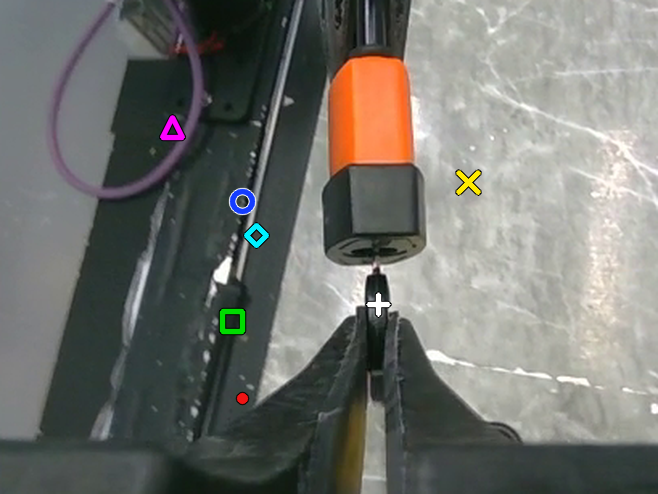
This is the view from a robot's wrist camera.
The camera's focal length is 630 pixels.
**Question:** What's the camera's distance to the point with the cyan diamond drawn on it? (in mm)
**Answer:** 473 mm

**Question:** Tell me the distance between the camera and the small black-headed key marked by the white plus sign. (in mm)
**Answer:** 143 mm

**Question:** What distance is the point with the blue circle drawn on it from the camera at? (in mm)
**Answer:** 476 mm

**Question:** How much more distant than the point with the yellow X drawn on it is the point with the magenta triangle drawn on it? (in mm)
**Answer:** 68 mm

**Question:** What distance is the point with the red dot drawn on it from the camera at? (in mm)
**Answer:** 445 mm

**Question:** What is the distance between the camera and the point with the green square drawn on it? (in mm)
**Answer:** 461 mm

